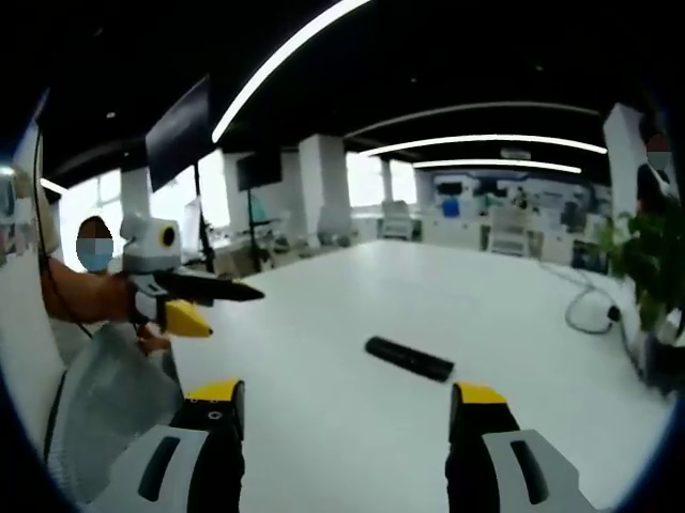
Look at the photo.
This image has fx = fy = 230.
Depth reading at point (261, 207), in meters?
Answer: It's roughly 1.94m from the lens.
Tell me the distance from the viewpoint to point (394, 222). (Unit: meters)
Answer: About 3.16m.
What's the depth of point (411, 159) in this frame, in meters?
Answer: It's roughly 5.07m from the lens.
point (348, 278) further from lens than point (386, 180)
Reply YES or NO.
Answer: NO
Distance of point (337, 231) from the lens, in meters?
Answer: Depth: 2.57m.
Checking: how far is point (346, 400) from my camera right now, in meters?
Answer: 0.27m or so.
